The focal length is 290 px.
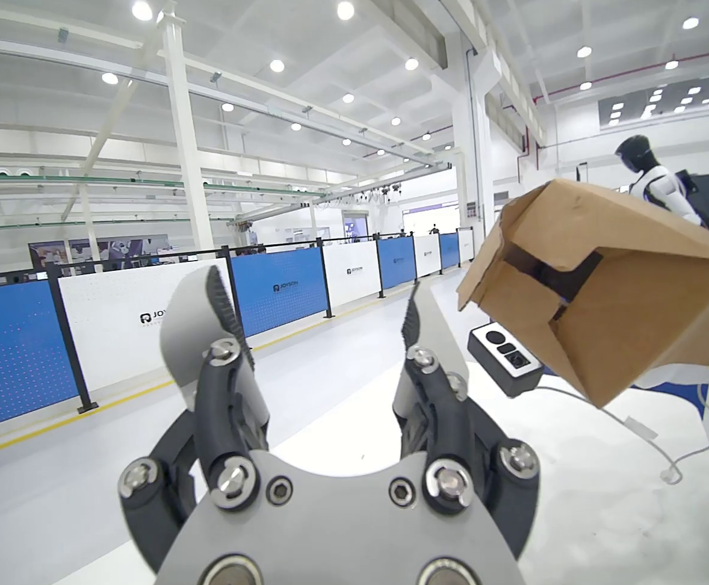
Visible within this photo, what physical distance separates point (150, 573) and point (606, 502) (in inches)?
21.94

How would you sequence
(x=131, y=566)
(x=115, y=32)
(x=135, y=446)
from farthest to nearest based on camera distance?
(x=115, y=32) > (x=135, y=446) > (x=131, y=566)

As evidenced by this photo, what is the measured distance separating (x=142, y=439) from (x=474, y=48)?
8997 mm

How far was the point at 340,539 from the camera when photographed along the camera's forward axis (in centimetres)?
6.3

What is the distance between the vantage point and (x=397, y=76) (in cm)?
675.0

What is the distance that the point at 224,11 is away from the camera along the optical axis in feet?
13.870

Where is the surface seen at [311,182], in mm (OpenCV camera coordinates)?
(-1179, -3035, 7822)

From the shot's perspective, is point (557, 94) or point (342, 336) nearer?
point (342, 336)

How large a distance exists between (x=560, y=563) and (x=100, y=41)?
474.0cm

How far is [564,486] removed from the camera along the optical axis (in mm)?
375

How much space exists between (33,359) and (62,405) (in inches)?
15.09

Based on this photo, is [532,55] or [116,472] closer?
[116,472]

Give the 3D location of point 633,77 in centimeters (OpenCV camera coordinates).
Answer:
(795.6, -609.3, 758.7)

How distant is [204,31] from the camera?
449.2 cm

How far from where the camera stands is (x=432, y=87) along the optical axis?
7.311 meters

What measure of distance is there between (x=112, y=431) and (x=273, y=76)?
6.947 meters

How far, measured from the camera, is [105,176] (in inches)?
233.20

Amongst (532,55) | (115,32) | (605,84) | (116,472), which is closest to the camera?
(116,472)

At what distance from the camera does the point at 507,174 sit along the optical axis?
929.9 cm

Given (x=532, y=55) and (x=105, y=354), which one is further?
(x=532, y=55)

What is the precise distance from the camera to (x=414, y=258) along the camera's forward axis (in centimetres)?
570.6

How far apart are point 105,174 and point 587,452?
8.601m

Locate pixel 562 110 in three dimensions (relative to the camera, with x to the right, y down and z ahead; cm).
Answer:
(656.3, -573.7, 886.7)
